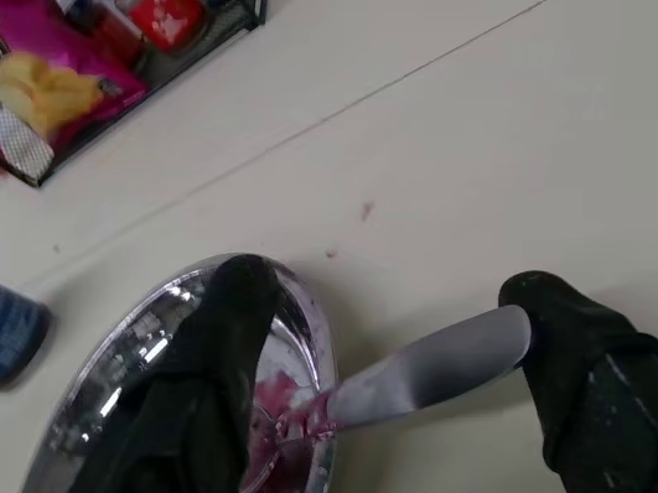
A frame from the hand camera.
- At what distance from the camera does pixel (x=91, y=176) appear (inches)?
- Approximately 16.6 in.
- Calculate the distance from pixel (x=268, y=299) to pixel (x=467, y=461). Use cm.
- About 6.4 cm apart.
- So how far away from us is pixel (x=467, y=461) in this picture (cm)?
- The camera is 11.6 cm from pixel (x=467, y=461).
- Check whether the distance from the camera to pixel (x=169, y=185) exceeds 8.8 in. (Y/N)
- Y
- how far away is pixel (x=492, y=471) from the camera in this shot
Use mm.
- I'd estimate 111 mm.
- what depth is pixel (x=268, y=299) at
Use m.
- 0.098 m or so.
